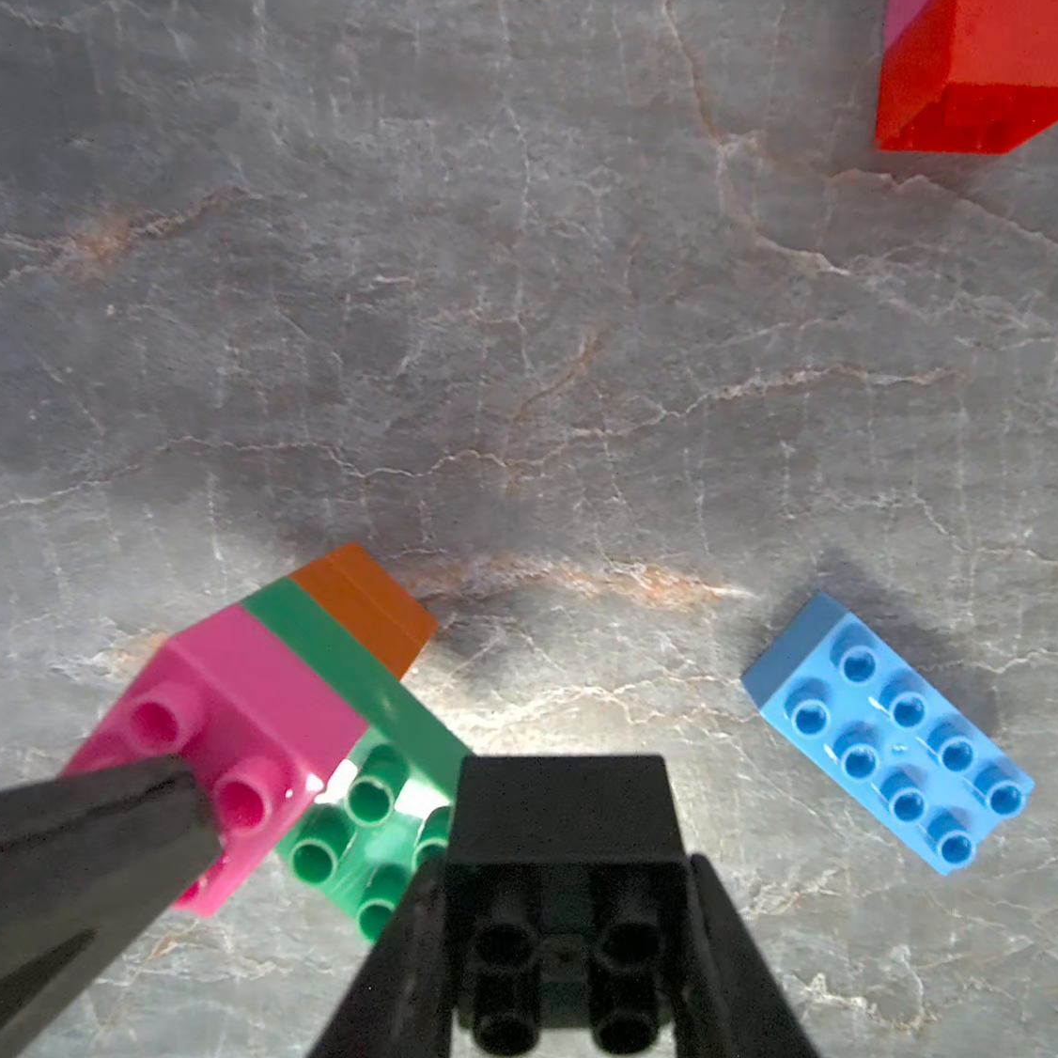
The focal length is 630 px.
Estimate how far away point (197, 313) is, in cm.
15.9
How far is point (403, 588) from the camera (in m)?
0.169
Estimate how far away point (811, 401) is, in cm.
15.9
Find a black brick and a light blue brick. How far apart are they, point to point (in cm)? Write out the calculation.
Black brick: pixel (560, 810), depth ≈ 8.7 cm
Light blue brick: pixel (883, 732), depth ≈ 15.3 cm
Offset across the image ≈ 7.9 cm
Depth offset = 15.3 − 8.7 = 6.6 cm
Distance = √(offset across the image² + depth offset²) = √(7.9² + 6.6²) = 10.3 cm
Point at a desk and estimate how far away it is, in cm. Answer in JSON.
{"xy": [135, 284], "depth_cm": 15.8}
